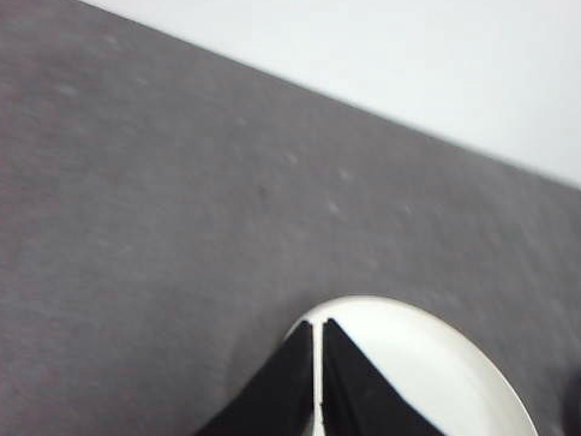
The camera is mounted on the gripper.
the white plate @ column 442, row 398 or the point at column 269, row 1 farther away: The point at column 269, row 1.
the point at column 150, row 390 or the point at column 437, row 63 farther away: The point at column 437, row 63.
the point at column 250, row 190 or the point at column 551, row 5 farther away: The point at column 551, row 5.
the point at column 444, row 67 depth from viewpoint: 718 mm.
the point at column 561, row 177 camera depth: 821 mm.
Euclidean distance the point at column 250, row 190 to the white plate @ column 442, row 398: 253 mm.
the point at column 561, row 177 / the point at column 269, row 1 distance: 509 mm.
